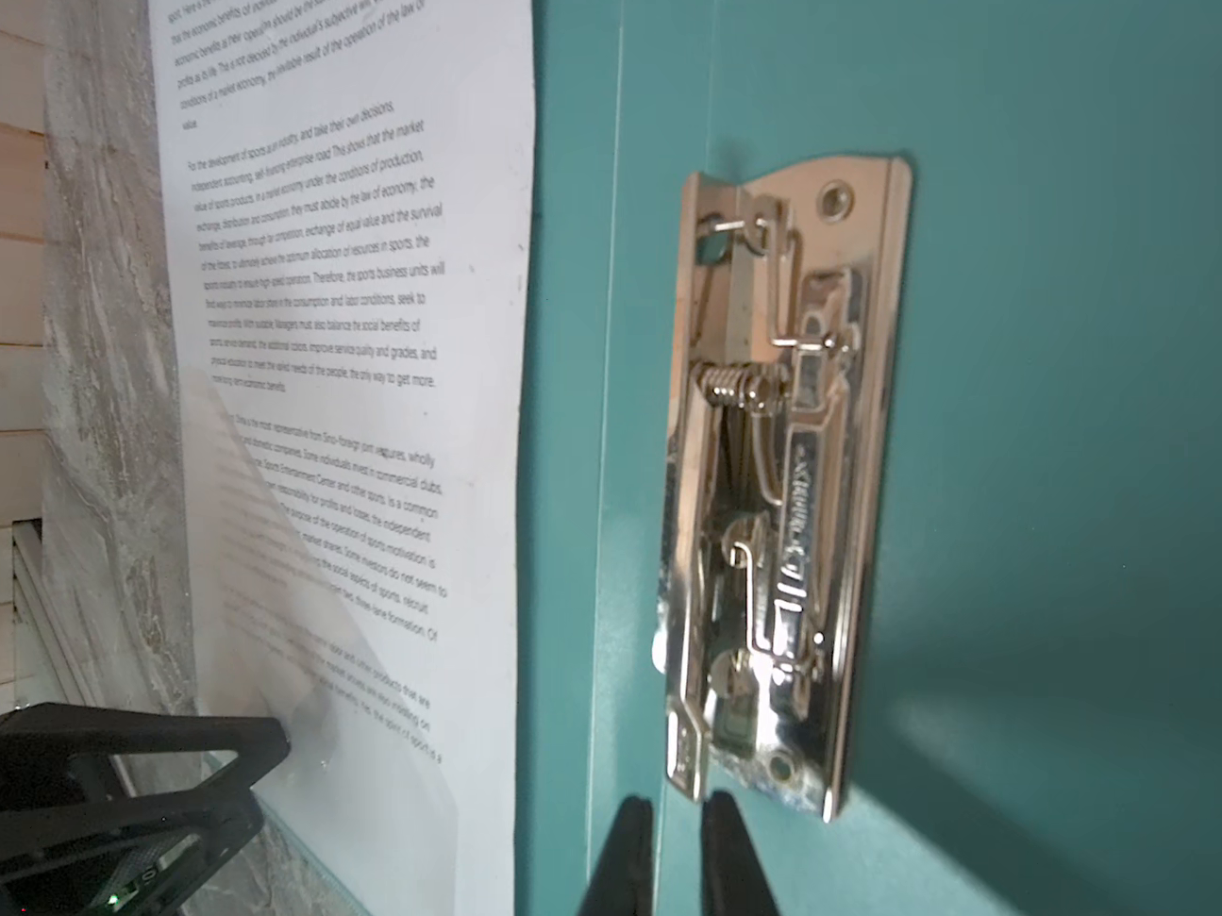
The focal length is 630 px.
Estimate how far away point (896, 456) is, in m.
0.095
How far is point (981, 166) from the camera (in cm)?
8.4
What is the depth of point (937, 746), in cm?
9.6
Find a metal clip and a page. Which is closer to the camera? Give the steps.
Metal clip: pixel (788, 304), depth ≈ 9.8 cm
Page: pixel (342, 41), depth ≈ 17.1 cm
Compare the depths: 9.8 < 17.1
Closer: metal clip
